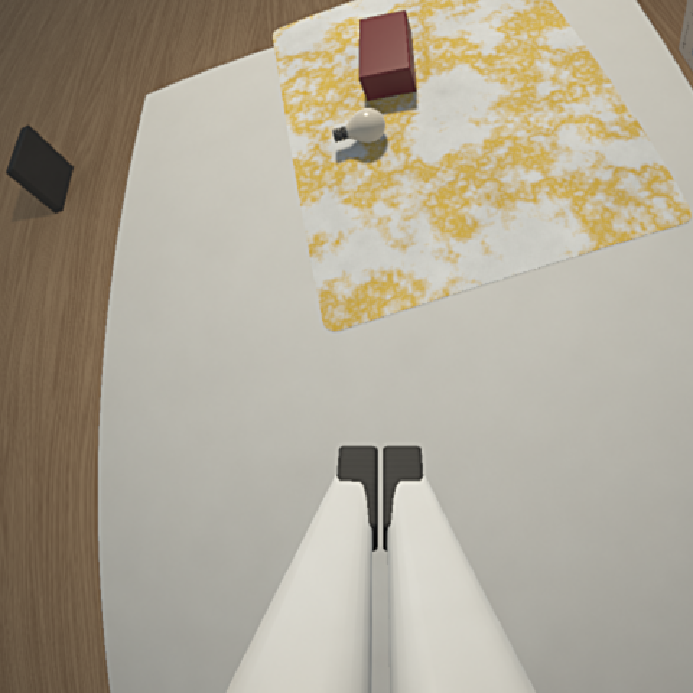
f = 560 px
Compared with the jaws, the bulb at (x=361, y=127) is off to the left.
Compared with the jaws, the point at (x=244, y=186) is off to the left.
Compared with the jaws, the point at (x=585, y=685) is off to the right.
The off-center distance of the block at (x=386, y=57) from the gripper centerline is 0.1 inches right.
